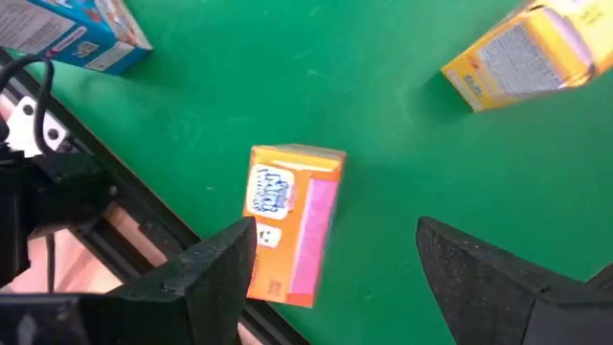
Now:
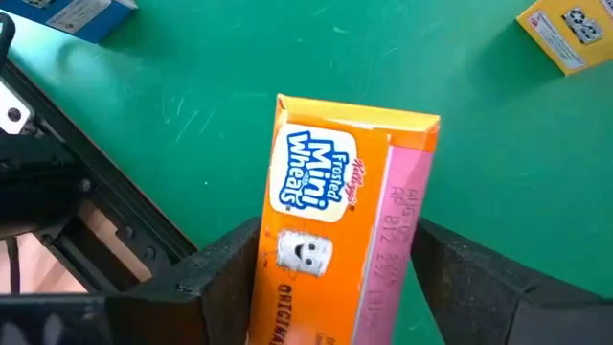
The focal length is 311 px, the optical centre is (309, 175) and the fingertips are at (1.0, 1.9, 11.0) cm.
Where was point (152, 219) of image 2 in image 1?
[167, 218]
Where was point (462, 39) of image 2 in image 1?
[403, 83]
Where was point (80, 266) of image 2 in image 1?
[107, 254]
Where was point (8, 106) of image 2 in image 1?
[48, 128]
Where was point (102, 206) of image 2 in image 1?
[126, 207]
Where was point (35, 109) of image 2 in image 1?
[70, 130]
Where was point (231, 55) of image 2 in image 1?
[227, 88]
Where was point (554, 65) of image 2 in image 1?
[466, 105]
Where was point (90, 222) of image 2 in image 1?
[112, 219]
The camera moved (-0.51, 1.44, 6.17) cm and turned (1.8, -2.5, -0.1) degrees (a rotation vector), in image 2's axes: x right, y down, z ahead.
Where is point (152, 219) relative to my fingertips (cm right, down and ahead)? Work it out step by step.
In image 1: (167, 218)
Lens distortion: small
Without the rotation = (167, 218) rotated by (-1.8, 2.5, 0.1) degrees = (182, 227)
Parallax in x = 182 - 152 = 30 px
Pixels from centre = 182 - 309 = -127 px
Depth = (focal length * move right - pixels from centre * move ahead) / parallax = (311 * (-0.51) - (-127) * 6.17) / 30 = (-158.61 - (-783.59)) / 30 = 624.98 / 30 = 20.8 cm
Right of the camera = (x - centre x) * depth / focal length = (152 - 309) * 20.8 / 311 = -10.5 cm
Down from the camera = (y - centre y) * depth / focal length = (219 - 175) * 20.8 / 311 = 2.9 cm
From the fingertips = (right, down, depth) - fingertips = (-10.5, 2.9, 20.8) - (1.0, 1.9, 11.0) = (-11.5, 1.0, 9.8) cm
Would the fingertips close on that exact spot? no
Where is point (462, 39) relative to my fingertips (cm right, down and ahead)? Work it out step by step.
In image 1: (403, 83)
Lens distortion: small
Without the rotation = (403, 83) rotated by (-1.8, 2.5, 0.1) degrees = (417, 92)
Parallax in y = 92 - 39 = 53 px
Pixels from centre = 92 - 175 = -83 px
Depth = (focal length * move down - pixels from centre * move ahead) / parallax = (311 * 1.44 - (-83) * 6.17) / 53 = (447.84 - (-512.11)) / 53 = 959.95 / 53 = 18.1 cm
Right of the camera = (x - centre x) * depth / focal length = (462 - 309) * 18.1 / 311 = 8.9 cm
Down from the camera = (y - centre y) * depth / focal length = (39 - 175) * 18.1 / 311 = -7.9 cm
From the fingertips = (right, down, depth) - fingertips = (8.9, -7.9, 18.1) - (1.0, 1.9, 11.0) = (7.9, -9.8, 7.1) cm
Would the fingertips close on that exact spot? no
